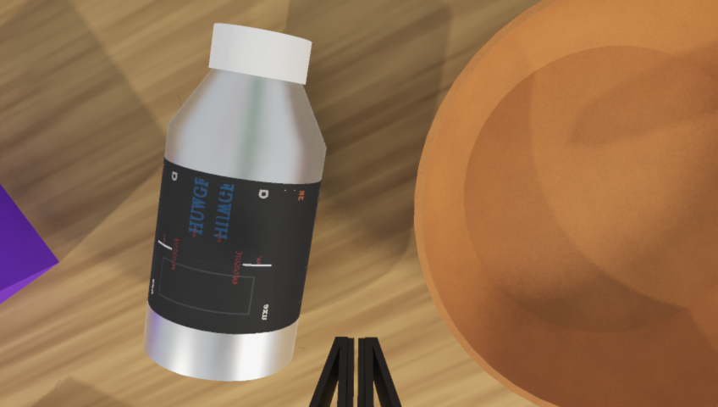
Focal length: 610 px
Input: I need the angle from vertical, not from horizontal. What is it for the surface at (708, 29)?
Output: 34°
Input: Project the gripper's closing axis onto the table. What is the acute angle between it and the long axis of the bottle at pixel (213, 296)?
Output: 81°
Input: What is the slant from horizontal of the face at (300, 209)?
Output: 59°
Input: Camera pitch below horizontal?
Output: 80°
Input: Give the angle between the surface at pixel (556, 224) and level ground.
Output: 0°
